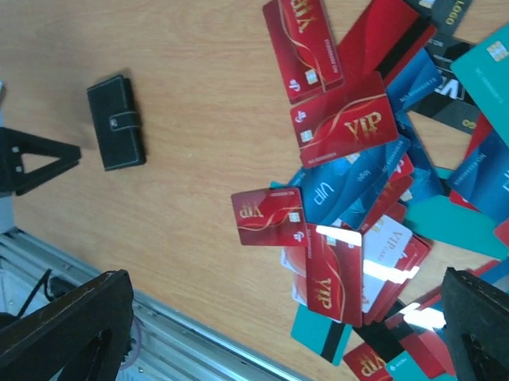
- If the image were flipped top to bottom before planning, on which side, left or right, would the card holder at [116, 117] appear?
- left
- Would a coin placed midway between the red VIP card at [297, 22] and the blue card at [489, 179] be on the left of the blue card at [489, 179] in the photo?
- yes
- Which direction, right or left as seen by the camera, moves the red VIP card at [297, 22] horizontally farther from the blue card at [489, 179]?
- left
